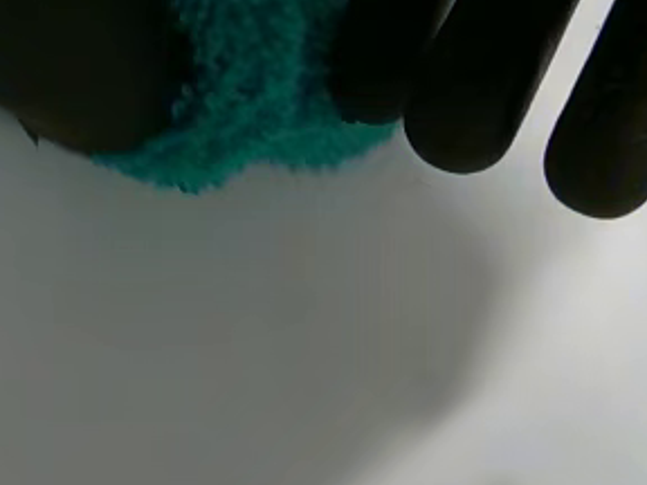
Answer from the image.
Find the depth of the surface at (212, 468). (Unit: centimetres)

About 11.7 cm.

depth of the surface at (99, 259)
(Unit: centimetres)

Maybe 12.5 cm.

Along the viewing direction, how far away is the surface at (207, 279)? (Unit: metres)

I'd estimate 0.133 m.

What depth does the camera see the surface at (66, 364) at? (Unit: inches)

Around 4.5 in.

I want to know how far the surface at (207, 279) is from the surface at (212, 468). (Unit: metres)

It's about 0.029 m.

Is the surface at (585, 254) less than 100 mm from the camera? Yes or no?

No

